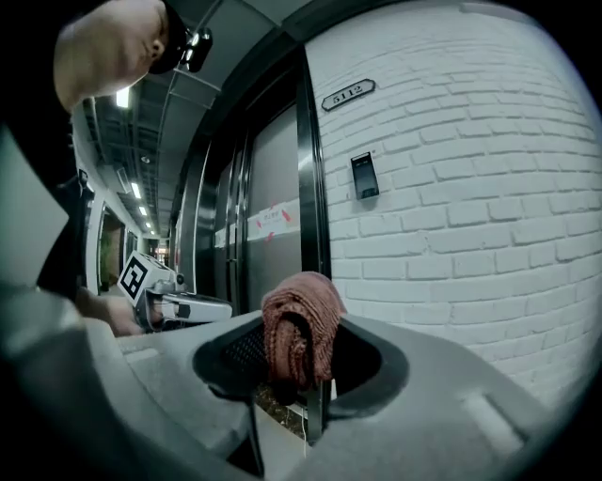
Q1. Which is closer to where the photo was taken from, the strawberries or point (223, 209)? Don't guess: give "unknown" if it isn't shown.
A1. unknown

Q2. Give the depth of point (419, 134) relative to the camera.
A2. 312 millimetres

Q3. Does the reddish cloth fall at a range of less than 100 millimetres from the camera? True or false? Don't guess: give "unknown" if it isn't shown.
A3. true

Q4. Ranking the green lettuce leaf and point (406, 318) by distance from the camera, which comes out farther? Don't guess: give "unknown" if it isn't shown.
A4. unknown

